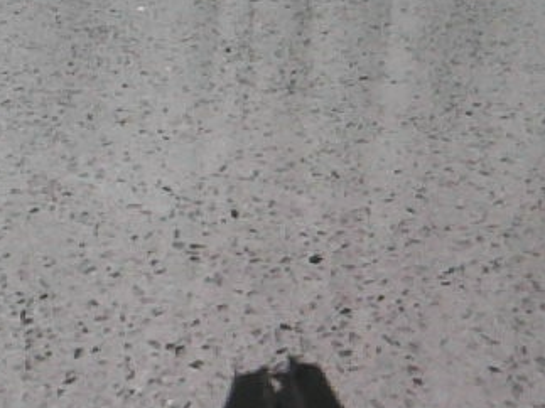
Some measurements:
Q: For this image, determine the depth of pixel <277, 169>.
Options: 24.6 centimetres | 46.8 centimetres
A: 24.6 centimetres
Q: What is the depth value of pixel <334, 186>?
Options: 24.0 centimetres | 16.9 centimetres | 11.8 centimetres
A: 24.0 centimetres
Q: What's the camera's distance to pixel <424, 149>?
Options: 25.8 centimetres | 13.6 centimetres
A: 25.8 centimetres
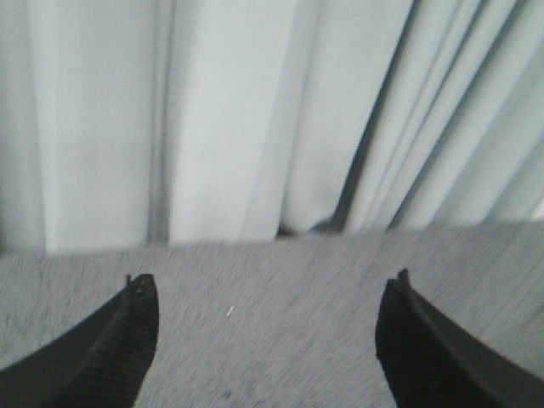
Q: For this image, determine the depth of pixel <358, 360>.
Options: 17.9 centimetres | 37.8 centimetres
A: 37.8 centimetres
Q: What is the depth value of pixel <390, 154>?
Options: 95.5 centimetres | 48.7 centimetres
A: 48.7 centimetres
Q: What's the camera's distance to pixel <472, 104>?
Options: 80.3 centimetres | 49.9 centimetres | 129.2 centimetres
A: 49.9 centimetres
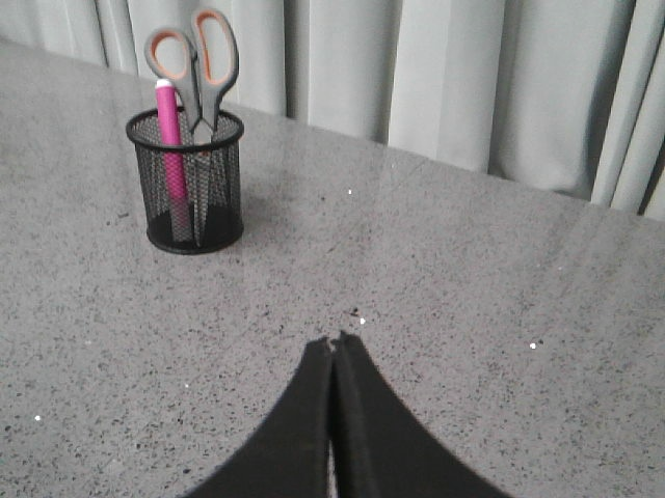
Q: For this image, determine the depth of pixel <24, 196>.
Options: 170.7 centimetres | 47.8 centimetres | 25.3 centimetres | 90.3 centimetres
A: 47.8 centimetres
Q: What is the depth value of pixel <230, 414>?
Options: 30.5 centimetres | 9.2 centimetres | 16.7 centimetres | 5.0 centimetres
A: 30.5 centimetres
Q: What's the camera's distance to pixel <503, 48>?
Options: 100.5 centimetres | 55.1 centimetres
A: 55.1 centimetres
